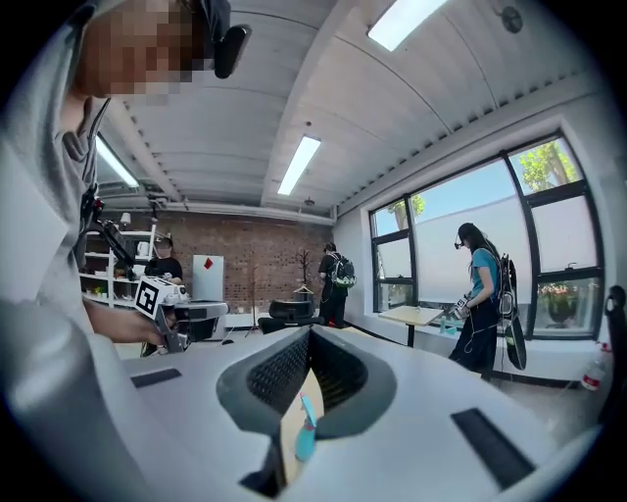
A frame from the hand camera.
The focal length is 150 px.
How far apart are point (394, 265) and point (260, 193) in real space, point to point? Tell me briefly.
Close to 287cm.

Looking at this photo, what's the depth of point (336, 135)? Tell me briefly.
I'd say 155cm.

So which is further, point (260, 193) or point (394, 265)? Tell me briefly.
Looks like point (260, 193).

